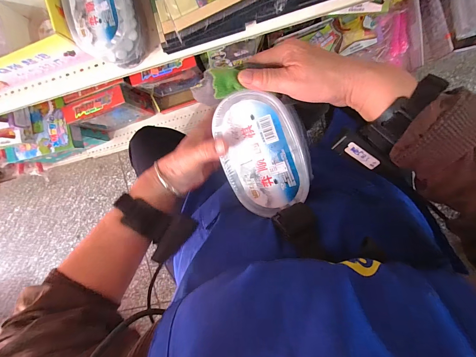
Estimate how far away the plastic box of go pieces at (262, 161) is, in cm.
31.3
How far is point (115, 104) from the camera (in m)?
0.784
